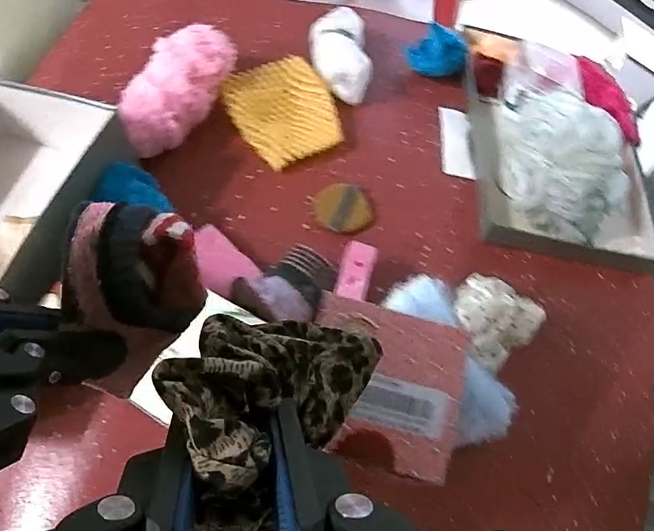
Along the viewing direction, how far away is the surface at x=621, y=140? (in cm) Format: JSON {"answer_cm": 33.4}
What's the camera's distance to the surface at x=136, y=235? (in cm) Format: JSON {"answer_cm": 17.2}
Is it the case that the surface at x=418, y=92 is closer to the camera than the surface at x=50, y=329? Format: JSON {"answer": false}
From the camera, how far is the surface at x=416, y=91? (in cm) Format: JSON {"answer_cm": 49.0}
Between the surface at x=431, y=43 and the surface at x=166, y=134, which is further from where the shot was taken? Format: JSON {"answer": "surface at x=431, y=43"}
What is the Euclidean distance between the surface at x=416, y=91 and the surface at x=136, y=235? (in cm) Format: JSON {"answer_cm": 40.0}
